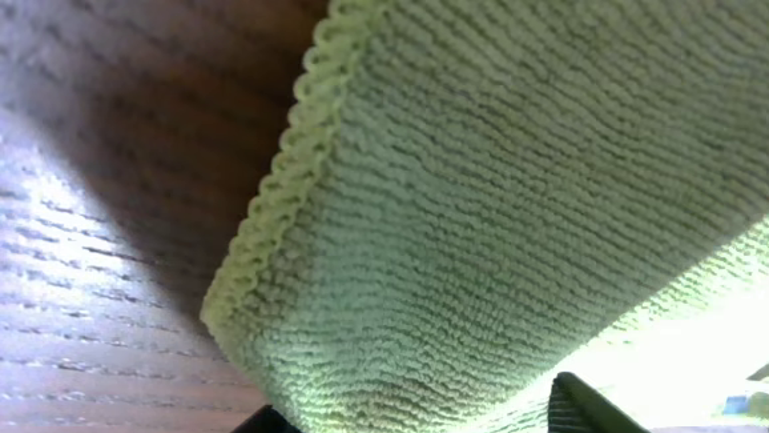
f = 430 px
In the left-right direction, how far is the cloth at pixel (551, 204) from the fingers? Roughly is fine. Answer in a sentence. The lateral shift required before the jaws line up with the cloth at pixel (551, 204) is 0.02 metres right.
